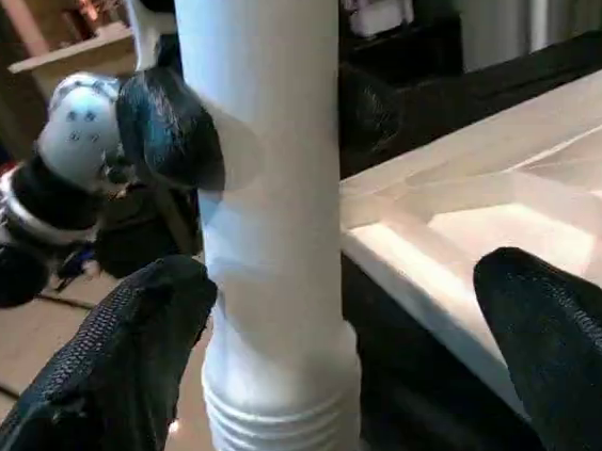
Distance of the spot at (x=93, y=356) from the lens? 6.1 cm
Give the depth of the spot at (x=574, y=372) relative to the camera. 6.7 cm
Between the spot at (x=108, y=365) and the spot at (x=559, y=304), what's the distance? 7.4 cm
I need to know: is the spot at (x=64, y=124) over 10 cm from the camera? yes
